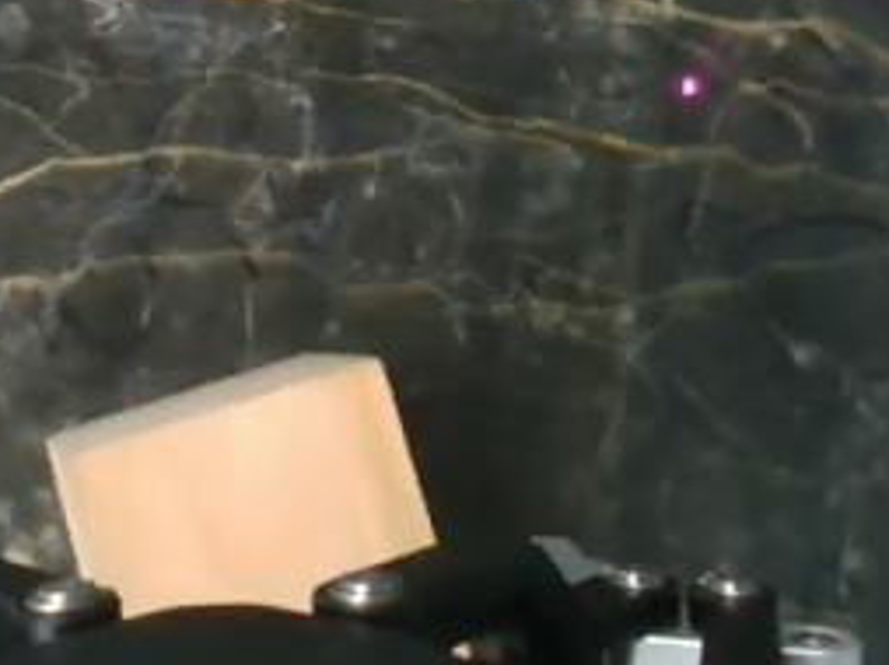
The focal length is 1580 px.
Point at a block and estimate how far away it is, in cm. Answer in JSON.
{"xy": [239, 484], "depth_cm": 27.5}
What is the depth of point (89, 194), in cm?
33.8
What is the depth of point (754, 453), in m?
0.357
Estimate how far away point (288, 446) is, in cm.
27.7
